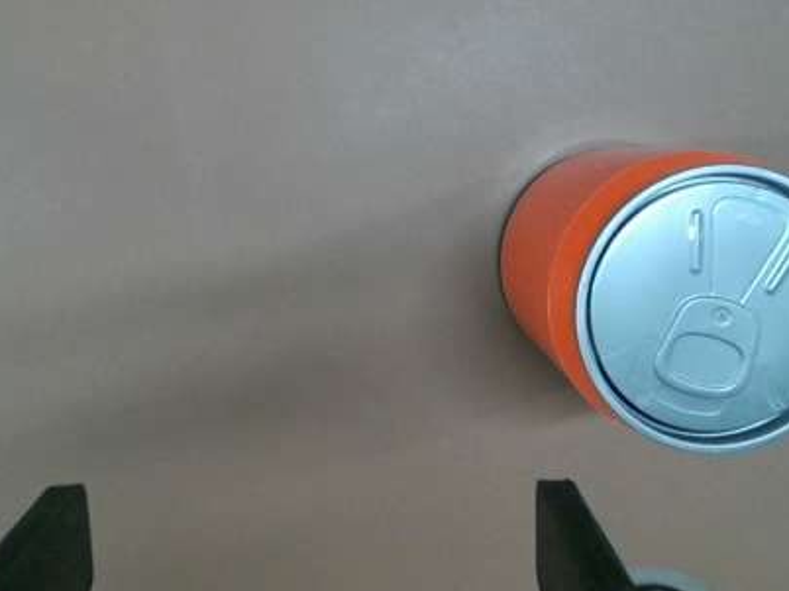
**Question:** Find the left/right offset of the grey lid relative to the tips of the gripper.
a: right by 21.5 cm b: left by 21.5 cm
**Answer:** a

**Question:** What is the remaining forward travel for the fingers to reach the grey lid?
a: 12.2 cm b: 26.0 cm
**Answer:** b

